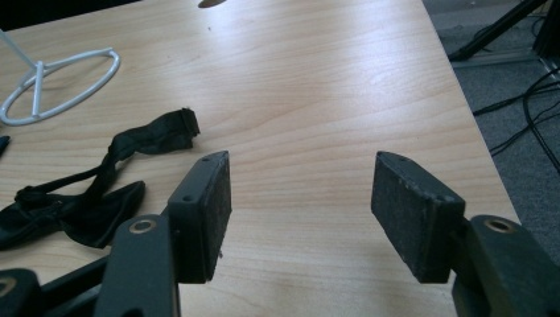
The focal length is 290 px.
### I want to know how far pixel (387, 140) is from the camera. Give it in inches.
6.5 inches

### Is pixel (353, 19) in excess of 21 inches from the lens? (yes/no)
no

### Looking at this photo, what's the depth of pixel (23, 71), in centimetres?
39.7 centimetres

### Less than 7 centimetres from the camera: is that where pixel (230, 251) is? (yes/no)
no

